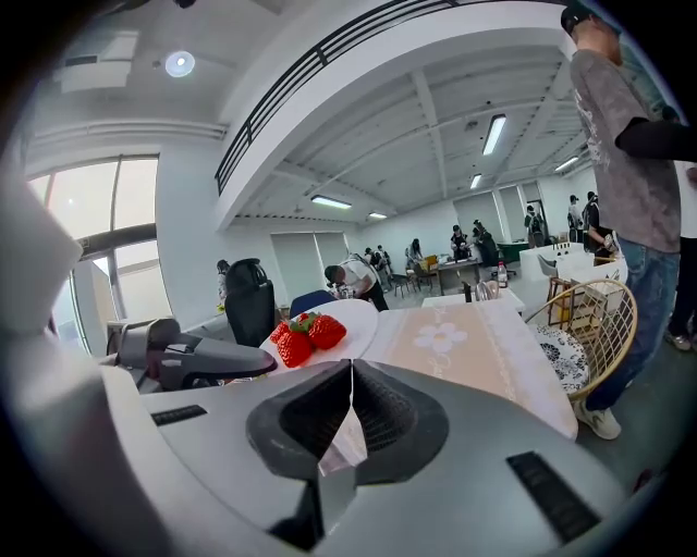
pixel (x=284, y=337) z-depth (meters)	0.141
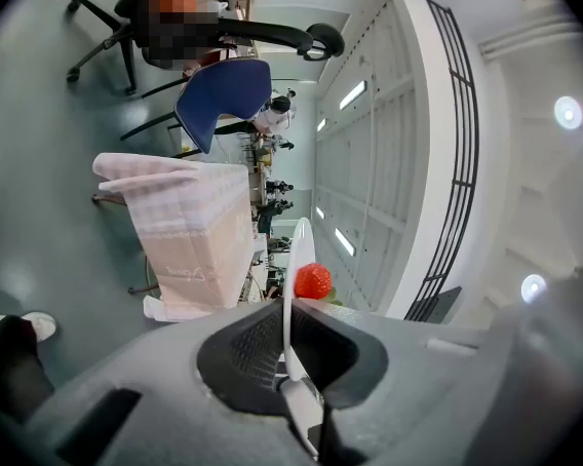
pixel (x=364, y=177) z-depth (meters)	2.957
